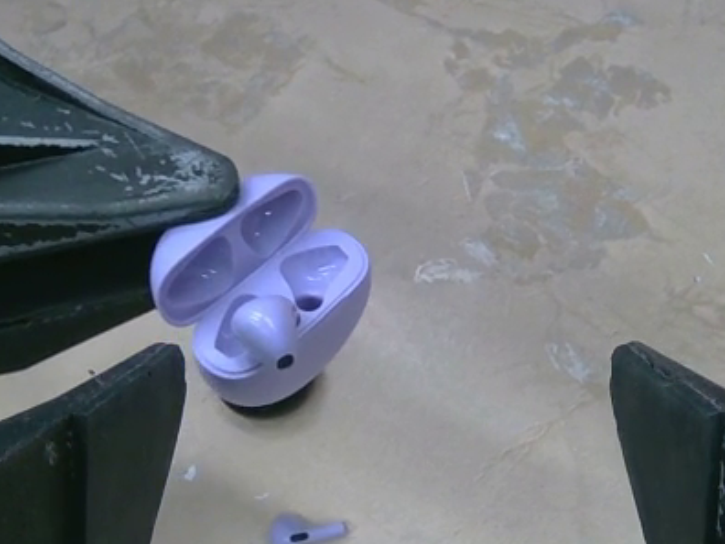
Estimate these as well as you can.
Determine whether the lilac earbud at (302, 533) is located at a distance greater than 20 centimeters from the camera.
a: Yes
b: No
a
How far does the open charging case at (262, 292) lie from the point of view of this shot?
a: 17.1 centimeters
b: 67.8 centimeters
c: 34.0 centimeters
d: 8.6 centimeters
a
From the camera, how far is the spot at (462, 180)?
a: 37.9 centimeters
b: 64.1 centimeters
a
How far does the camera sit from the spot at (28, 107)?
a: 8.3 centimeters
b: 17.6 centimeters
b
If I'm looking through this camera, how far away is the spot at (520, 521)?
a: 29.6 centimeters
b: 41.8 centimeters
a
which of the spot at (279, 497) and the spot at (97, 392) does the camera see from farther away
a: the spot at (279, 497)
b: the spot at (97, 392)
a
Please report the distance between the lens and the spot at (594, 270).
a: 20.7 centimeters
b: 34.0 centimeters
b
